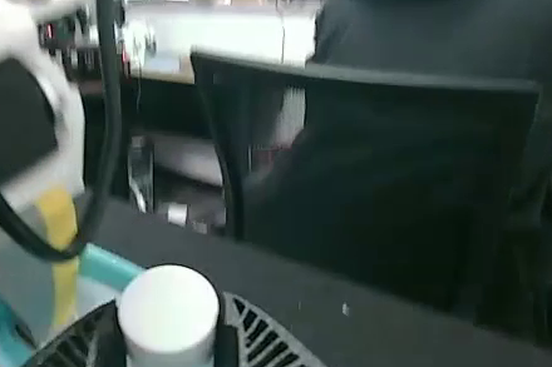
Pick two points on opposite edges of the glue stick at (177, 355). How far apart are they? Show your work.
Real size ≈ 1.9 cm
Edges: (128, 351), (210, 359)
Apparent size = sqrt((210 - 128)^2 + (359 - 351)^2) = 82 px
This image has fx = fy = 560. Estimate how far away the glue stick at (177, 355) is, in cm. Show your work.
Distance = focal length * real size / apparent size = 560 * 1.9 / 82 = 13.0 cm
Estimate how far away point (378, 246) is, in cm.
72.5
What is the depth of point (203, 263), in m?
0.515
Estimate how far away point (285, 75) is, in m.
0.695
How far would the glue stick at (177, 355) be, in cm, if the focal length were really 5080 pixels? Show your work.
Distance = focal length * real size / apparent size = 5080 * 1.9 / 82 = 117.7 cm
